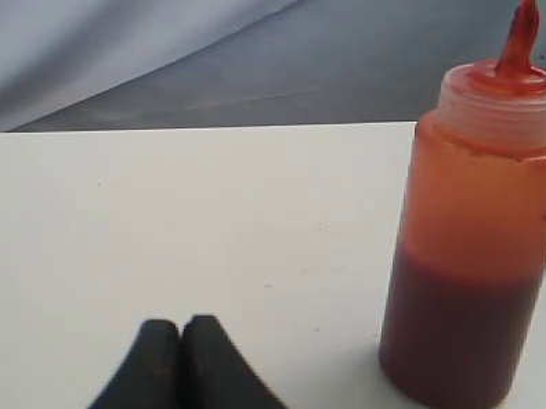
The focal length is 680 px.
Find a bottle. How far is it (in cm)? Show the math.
Pixel: (477, 236)
Endpoints: (421, 403), (537, 8)
Span in the image = √((537 - 421)² + (403 - 8)²) = 412 px
True span ≈ 20.5 cm
Distance from the camera = focal length × true span / span in the image = 680 × 20.5 / 412 = 33.8 cm
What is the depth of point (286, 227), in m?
0.528
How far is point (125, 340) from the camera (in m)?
0.418
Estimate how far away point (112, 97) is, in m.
1.145
